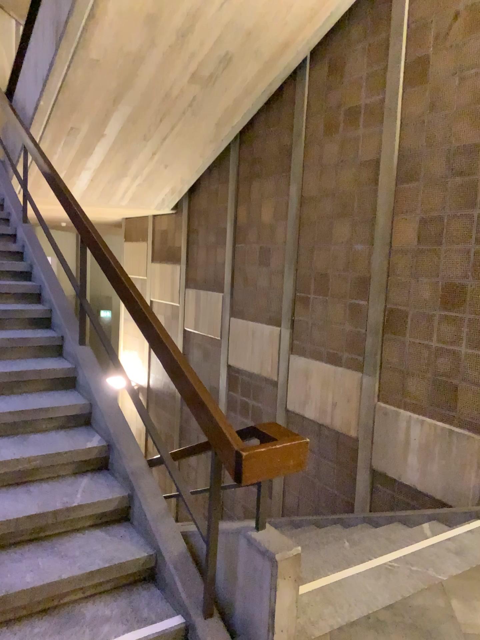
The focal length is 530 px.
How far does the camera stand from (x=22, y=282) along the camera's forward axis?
171 inches

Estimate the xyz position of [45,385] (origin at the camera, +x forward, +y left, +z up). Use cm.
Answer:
(346, 126, -47)

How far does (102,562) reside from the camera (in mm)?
2344

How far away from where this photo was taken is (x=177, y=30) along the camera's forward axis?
4.54 metres

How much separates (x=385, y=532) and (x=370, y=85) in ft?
11.9

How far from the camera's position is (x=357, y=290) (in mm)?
4836

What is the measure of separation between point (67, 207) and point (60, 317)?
2.70 feet

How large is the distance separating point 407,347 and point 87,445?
2.67m

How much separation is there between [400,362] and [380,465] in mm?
922

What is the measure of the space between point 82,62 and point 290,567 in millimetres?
4528

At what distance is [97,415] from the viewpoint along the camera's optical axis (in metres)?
3.17

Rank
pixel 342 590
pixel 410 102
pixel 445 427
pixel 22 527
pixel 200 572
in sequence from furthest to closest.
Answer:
pixel 410 102
pixel 445 427
pixel 342 590
pixel 22 527
pixel 200 572

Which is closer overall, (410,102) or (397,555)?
(397,555)

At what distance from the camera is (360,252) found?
4793 millimetres

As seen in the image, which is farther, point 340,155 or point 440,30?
point 340,155

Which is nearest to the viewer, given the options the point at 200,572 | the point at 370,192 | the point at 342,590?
the point at 200,572

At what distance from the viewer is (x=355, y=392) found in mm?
4992

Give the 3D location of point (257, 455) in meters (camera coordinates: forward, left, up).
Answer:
(1.96, -0.07, -0.52)

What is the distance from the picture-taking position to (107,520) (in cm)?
268

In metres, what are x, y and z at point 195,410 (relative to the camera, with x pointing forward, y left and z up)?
(2.17, 0.18, -0.40)

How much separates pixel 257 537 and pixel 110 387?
1.24 m

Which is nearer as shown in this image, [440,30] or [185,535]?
[185,535]

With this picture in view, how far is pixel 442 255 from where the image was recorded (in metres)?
4.06
